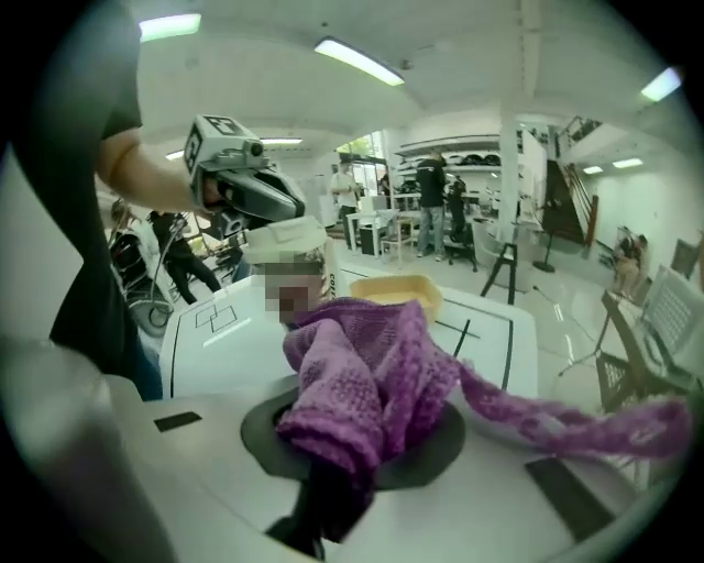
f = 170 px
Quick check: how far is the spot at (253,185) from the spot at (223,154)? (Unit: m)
0.07 m.
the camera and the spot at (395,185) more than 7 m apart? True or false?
False.
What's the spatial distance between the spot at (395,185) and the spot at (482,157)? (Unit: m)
1.86 m.
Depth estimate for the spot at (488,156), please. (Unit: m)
1.93 m.
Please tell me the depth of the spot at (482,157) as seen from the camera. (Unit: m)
2.04 m.
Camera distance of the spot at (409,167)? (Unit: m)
2.90 m.
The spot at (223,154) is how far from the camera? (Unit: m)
0.13 m.
